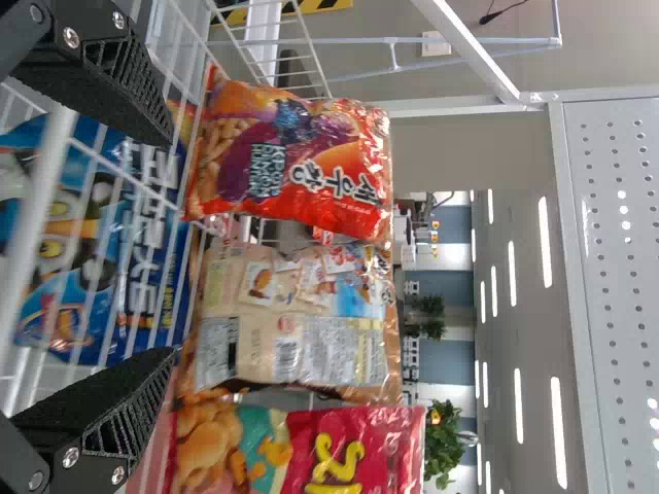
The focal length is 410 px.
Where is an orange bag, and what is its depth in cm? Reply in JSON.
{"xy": [282, 156], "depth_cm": 36.3}
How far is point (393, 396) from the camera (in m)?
0.373
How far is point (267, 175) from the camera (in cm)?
35.9
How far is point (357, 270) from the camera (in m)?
0.389
